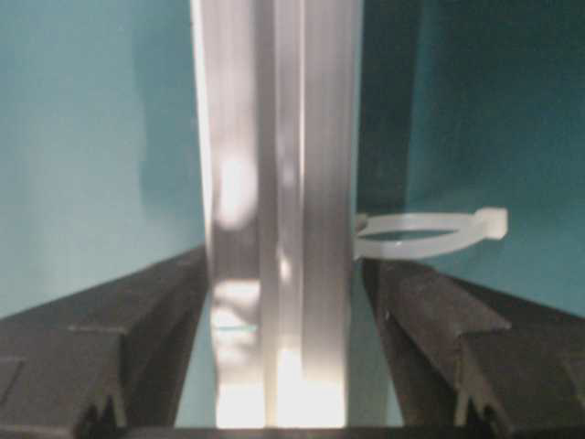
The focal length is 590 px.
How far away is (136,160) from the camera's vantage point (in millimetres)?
173

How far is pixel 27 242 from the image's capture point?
18.3cm

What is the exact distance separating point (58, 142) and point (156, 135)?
0.094ft

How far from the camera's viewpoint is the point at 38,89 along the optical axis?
6.52 inches

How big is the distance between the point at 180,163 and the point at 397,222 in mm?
66

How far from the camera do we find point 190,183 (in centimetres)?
17.6

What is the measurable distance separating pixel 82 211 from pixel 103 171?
1.5 centimetres

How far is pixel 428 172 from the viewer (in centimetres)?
17.4

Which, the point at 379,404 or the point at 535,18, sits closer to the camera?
the point at 535,18

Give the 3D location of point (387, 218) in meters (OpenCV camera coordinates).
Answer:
(0.029, -0.003, 0.177)

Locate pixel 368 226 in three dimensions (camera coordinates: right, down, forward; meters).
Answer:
(0.024, -0.001, 0.175)

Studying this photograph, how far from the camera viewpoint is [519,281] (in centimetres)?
18.7

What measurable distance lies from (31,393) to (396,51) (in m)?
0.127

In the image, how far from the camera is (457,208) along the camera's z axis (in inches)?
6.99

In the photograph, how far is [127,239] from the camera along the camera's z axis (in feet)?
0.600

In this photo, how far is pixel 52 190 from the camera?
17.7 centimetres

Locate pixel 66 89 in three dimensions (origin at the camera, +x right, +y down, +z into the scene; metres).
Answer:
(-0.062, -0.039, 0.166)

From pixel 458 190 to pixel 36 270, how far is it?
132 millimetres
